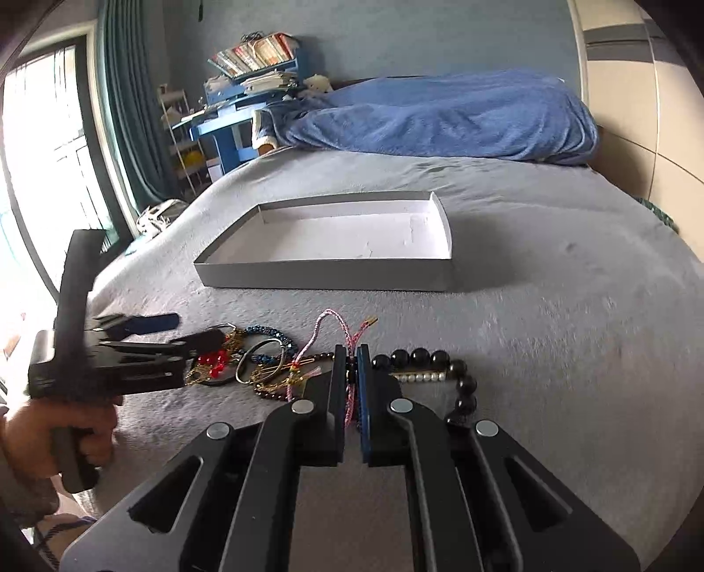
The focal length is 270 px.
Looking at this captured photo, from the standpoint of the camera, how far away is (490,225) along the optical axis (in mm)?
348

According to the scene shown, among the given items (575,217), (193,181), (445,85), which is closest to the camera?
(575,217)

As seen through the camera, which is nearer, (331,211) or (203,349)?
(203,349)

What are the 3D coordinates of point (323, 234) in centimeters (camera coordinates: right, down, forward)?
(-3.5, -7.5, 37.4)

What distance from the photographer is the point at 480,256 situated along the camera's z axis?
289 millimetres

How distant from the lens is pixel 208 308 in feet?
0.91

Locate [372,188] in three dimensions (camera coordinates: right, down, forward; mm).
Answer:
(47, -198, 515)

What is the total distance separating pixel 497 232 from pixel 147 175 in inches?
82.45

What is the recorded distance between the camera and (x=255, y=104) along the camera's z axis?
3.881 ft

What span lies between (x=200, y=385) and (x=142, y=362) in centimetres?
7.4

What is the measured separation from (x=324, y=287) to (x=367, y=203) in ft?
0.61

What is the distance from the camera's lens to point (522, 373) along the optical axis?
0.534 feet

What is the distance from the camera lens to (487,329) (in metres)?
0.20

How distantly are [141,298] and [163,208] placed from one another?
1.53 m

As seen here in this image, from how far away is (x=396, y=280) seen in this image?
247 mm

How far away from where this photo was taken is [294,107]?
1033 mm

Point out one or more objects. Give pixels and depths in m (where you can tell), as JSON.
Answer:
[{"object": "red beads", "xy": [215, 364], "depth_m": 0.208}, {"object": "pink cord", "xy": [350, 396]}]

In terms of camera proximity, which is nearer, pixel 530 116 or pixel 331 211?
pixel 331 211
